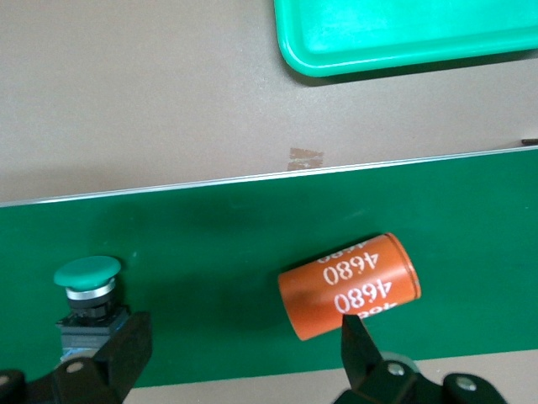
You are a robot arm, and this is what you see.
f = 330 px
1. If this image were projected onto a see-through screen, is the green button near (85,273) on the right or left for viewers on the projector's side?
left
2. Poking the green button near (85,273) so it moves away from the image's vertical centre line: left or right side?
right
